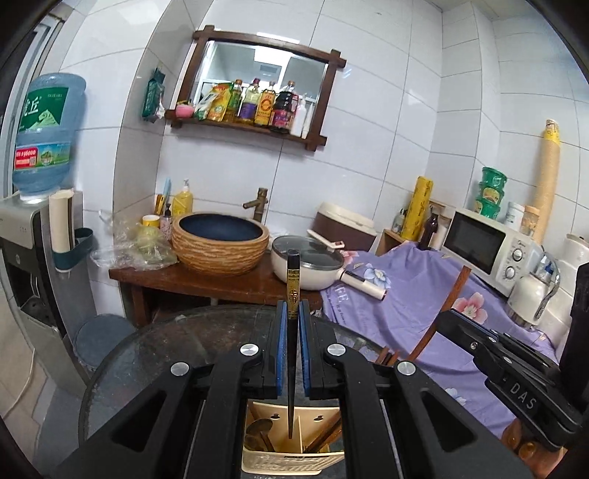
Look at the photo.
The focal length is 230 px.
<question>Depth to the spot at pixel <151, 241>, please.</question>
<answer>0.710 metres from the camera.</answer>
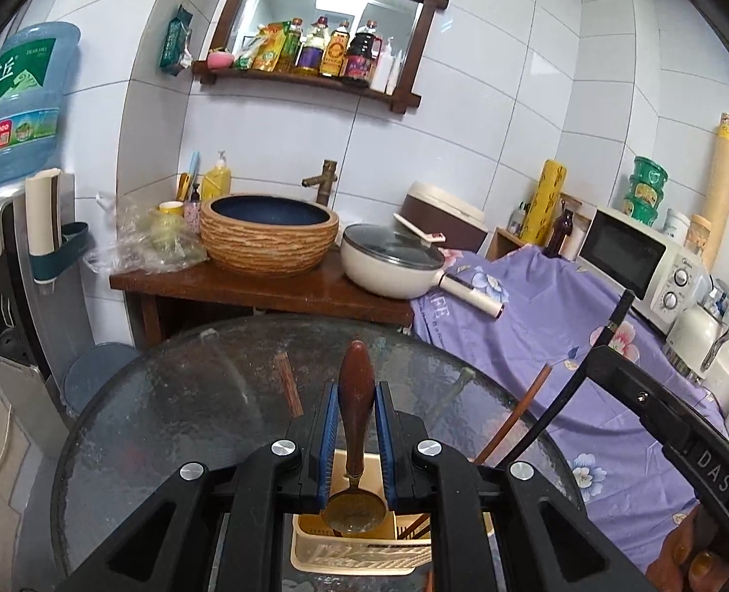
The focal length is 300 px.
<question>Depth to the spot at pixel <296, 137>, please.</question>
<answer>0.913 metres from the camera.</answer>
